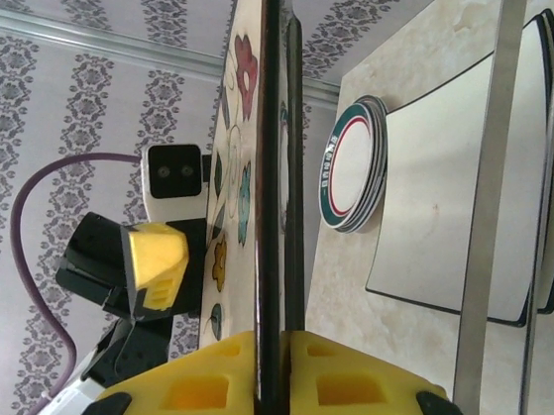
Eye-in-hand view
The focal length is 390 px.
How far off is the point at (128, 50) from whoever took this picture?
About 72.1 cm from the camera.
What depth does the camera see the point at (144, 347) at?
34.2 cm from the camera.
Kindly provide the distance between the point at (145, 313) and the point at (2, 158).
63.0 cm
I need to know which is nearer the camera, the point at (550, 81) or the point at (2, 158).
The point at (550, 81), it seems.
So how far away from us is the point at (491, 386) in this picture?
It's 30.5 cm away.
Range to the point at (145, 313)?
That's 24.0 cm.
